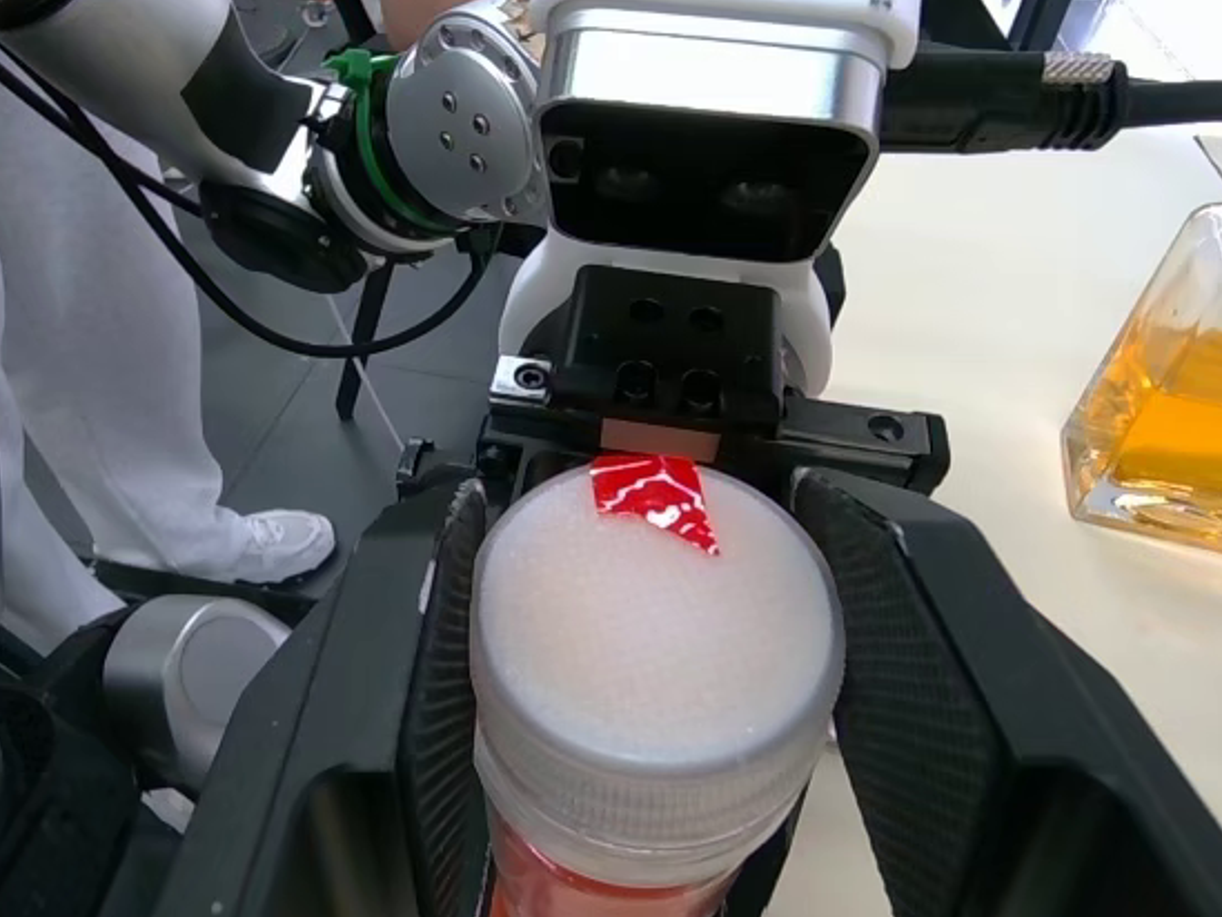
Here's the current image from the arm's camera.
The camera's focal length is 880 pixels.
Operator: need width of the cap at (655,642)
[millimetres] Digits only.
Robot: 34
